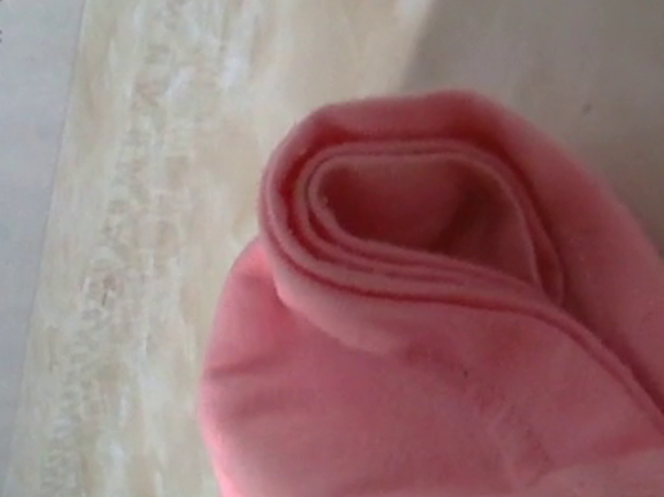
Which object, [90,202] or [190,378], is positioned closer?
[190,378]

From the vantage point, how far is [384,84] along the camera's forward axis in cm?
15.6

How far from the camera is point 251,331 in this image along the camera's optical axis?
122 millimetres

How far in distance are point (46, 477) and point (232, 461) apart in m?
0.473

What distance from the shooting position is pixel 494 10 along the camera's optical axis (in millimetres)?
126

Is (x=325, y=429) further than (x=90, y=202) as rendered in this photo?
No

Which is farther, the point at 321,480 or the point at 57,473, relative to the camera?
the point at 57,473

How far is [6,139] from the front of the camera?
1.375 ft

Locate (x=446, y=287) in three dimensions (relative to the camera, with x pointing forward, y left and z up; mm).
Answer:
(96, -15, -5)

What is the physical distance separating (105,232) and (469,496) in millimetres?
300

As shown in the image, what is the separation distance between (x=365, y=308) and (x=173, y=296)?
191 millimetres

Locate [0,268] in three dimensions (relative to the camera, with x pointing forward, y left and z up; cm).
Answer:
(49.7, 20.8, -1.3)

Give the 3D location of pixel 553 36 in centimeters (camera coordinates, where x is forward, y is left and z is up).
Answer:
(11.5, -3.4, 3.3)

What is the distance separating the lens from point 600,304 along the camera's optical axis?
9.5 centimetres

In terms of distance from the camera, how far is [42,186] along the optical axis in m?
0.453

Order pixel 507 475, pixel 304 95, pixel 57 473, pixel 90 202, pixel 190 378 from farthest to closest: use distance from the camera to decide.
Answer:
pixel 57 473 > pixel 90 202 > pixel 190 378 > pixel 304 95 > pixel 507 475

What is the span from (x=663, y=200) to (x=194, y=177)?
18.0 centimetres

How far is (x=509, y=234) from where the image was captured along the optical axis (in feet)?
0.332

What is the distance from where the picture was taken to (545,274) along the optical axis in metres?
0.100

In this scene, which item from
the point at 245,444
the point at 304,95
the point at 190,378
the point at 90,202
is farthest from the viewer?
the point at 90,202

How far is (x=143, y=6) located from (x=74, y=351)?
0.214 m

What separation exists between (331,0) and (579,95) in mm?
80

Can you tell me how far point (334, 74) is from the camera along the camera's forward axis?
173 mm
